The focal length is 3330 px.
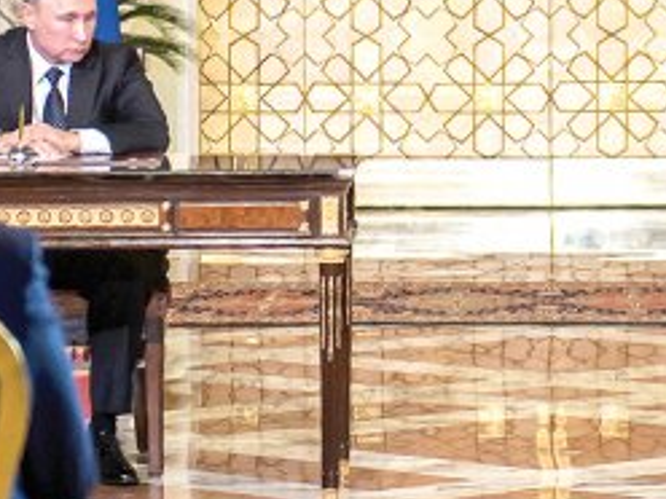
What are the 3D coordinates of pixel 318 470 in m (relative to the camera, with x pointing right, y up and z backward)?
(-0.04, -0.56, -8.39)

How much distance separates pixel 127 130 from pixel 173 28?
5.19m

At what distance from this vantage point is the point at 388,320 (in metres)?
11.8

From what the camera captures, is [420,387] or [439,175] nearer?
[420,387]

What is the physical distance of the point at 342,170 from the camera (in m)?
7.58

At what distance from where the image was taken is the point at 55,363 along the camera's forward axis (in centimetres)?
428

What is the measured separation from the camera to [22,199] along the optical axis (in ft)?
24.7

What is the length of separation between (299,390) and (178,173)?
270 centimetres

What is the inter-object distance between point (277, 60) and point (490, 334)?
3315mm

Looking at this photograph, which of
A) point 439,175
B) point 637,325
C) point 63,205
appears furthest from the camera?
point 439,175

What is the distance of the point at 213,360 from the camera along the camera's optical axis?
10.9 metres

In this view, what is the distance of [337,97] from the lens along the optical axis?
14560 mm

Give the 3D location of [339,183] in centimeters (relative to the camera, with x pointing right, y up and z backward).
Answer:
(2, 15, -753)

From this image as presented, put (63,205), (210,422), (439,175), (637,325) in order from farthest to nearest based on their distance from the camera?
1. (439,175)
2. (637,325)
3. (210,422)
4. (63,205)

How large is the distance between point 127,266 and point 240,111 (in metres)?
6.56

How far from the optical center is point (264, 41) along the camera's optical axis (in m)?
14.5

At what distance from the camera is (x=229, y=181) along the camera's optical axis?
744cm

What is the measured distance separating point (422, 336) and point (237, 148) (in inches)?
137

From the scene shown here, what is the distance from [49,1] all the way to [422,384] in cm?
229

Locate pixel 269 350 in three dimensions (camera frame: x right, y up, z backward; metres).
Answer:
(-0.21, -0.34, -11.26)

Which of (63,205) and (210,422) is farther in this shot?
(210,422)

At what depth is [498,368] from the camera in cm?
1054
